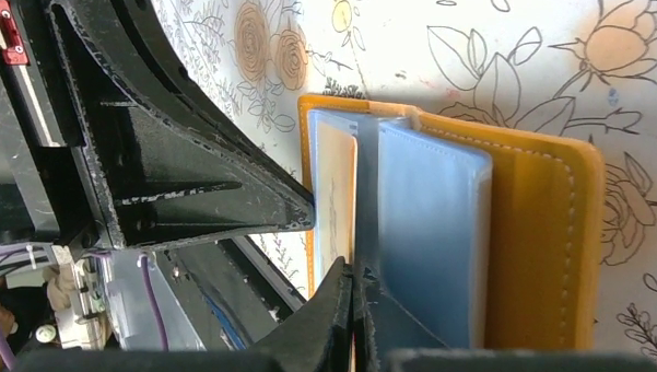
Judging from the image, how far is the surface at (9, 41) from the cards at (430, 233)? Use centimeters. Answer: 14.7 cm
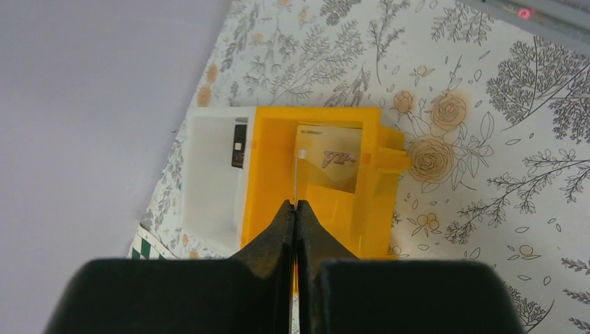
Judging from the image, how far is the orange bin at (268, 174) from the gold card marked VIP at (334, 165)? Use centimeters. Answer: 6.2 cm
